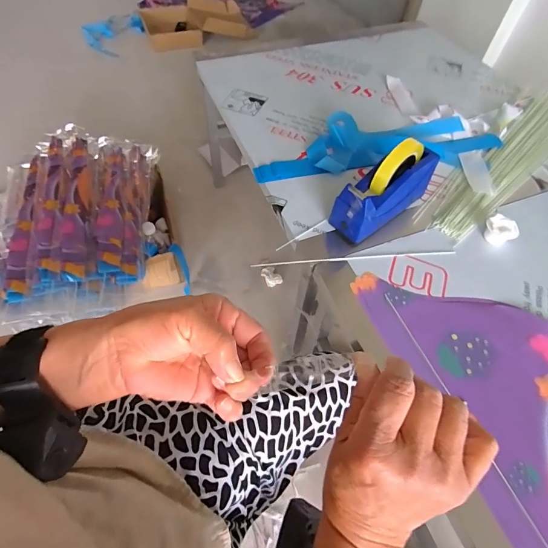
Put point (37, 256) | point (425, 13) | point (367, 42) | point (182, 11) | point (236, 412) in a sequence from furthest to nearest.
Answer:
point (182, 11)
point (425, 13)
point (367, 42)
point (37, 256)
point (236, 412)

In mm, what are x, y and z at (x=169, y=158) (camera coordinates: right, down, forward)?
(-419, -460, 1409)

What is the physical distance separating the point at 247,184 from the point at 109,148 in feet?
1.594

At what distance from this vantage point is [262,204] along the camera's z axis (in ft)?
4.228

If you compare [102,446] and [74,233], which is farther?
[74,233]

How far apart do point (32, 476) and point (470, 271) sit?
2.059 ft

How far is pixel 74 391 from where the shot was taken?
0.233 m

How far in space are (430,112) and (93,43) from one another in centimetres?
188.2

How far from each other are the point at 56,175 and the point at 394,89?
879 mm

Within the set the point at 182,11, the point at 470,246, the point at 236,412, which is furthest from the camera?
the point at 182,11

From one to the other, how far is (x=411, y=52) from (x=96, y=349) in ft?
3.865

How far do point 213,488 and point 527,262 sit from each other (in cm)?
61.1

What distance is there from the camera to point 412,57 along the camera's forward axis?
1020mm

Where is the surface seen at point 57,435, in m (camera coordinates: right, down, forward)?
(-0.130, 0.097, 0.212)

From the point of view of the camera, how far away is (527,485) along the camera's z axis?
426 mm

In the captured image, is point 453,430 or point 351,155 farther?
point 351,155

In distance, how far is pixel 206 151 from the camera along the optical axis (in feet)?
4.636

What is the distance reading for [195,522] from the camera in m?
0.311

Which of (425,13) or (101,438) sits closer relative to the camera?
(101,438)

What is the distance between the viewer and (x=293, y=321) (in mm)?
1059

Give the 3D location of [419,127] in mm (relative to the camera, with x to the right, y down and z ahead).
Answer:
(335, -338, 812)

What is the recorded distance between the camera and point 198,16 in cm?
193.7

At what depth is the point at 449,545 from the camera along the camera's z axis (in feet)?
2.573
